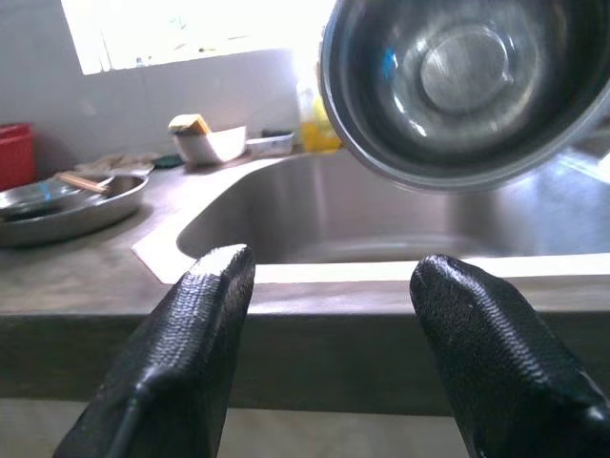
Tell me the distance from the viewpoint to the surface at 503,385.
6 cm

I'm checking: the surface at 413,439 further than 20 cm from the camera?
yes

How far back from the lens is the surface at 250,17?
88 cm

